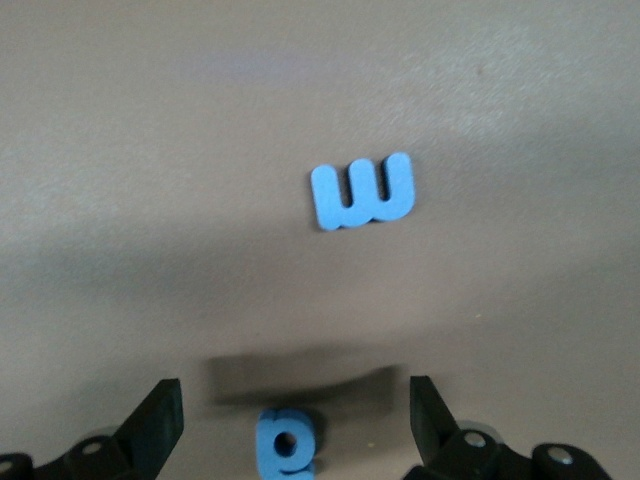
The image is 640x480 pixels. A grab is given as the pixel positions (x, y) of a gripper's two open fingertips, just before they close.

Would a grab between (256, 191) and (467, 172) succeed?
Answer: Yes

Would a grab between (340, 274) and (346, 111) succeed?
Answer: Yes

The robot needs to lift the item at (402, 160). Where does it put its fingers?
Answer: [[269, 190], [453, 179]]

